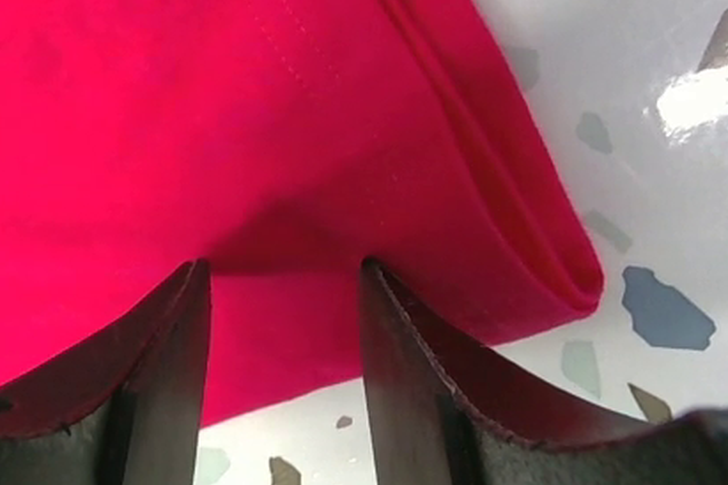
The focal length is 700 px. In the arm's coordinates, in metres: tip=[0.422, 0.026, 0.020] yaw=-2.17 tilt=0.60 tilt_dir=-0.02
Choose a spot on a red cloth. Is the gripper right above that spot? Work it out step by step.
Red cloth: at (68, 29)
Going straight down, the gripper lands at: (292, 265)
Error right in the picture ≈ -0.052 m
Error up in the picture ≈ 0.049 m
Picture right, in the arm's axes = (cos(yaw), sin(yaw)) = (cos(-2.17), sin(-2.17)) = (-0.564, -0.826)
Picture up, in the arm's axes = (-sin(yaw), cos(yaw)) = (0.826, -0.564)
Move = error right × picture right + error up × picture up = -0.052 × (-0.564, -0.826) + 0.049 × (0.826, -0.564) = (0.070, 0.015) m
New position = tip + move = (0.422, 0.026) + (0.070, 0.015) = (0.492, 0.041) m
Length of the move = √(0.070² + 0.015²) = 0.072 m
Lined up (within 0.02 m)? 0.072 ≥ 0.02, so no
